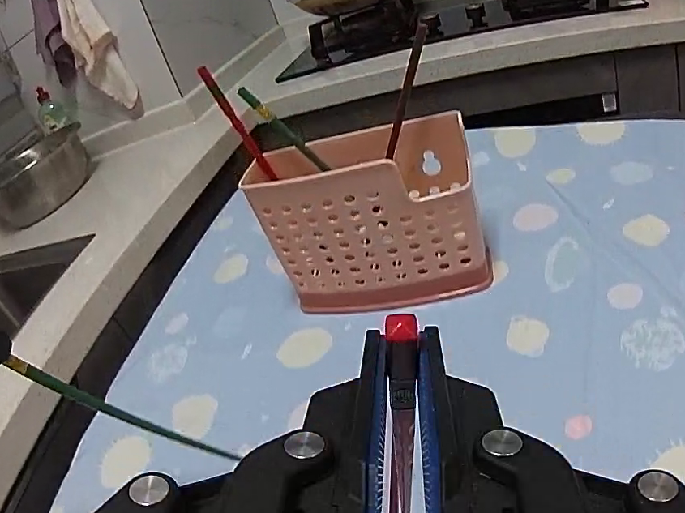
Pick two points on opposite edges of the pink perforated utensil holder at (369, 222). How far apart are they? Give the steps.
Physical size ≈ 18.2 cm
Opposite edges: (268, 242), (474, 190)
Apparent size = √((474 − 268)² + (242 − 190)²) = 212 px
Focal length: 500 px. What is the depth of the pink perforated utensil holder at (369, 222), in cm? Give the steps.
Distance from the camera = focal length × physical size ÷ apparent size = 500 × 18.2 ÷ 212 = 42.9 cm
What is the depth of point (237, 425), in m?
0.378
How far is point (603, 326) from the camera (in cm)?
36.3
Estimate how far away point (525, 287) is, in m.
0.422
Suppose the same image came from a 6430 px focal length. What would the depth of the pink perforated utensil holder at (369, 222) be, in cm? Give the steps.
Distance from the camera = focal length × physical size ÷ apparent size = 6430 × 18.2 ÷ 212 = 552.0 cm
